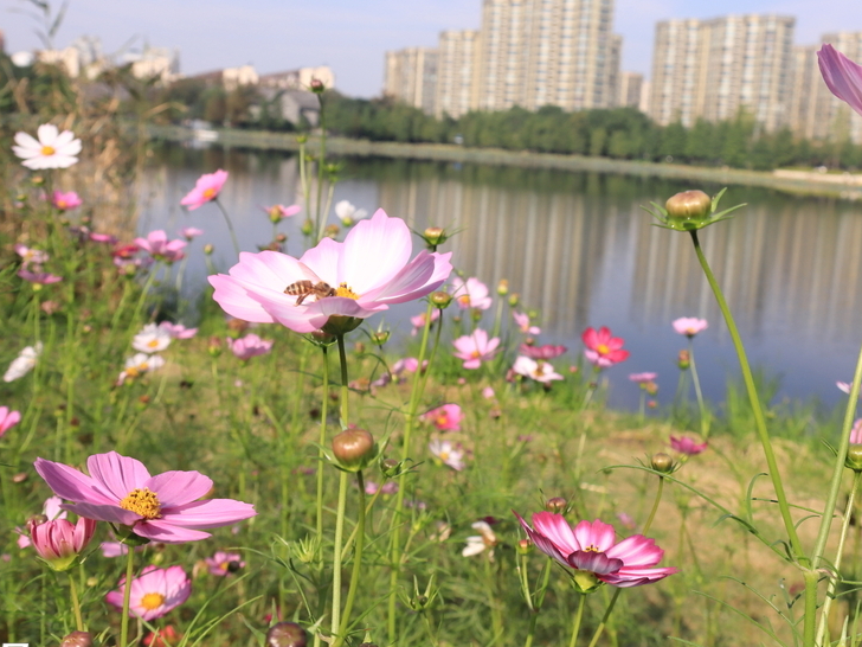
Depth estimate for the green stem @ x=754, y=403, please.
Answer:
about 11.4 in
